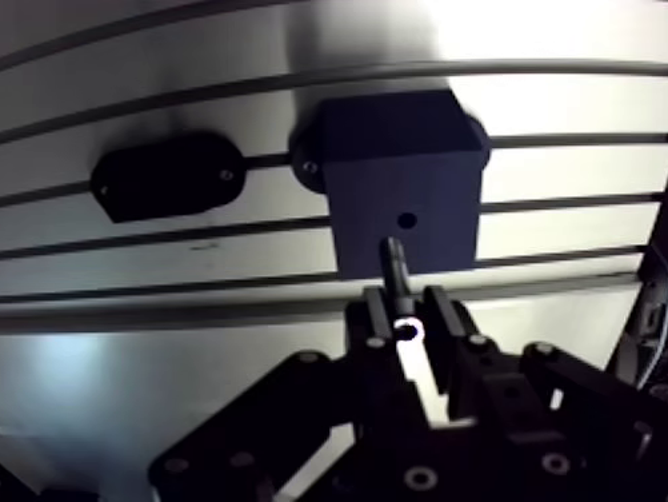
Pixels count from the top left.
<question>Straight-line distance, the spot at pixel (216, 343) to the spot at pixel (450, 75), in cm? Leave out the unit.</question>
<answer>26.9</answer>
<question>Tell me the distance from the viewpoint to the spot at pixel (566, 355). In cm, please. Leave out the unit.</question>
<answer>13.0</answer>
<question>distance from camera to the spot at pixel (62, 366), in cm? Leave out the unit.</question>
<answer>43.0</answer>
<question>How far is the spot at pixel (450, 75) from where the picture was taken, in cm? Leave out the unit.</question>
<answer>27.1</answer>
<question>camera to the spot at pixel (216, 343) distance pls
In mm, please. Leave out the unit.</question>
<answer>400</answer>
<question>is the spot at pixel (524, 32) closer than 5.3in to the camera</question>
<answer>No.</answer>
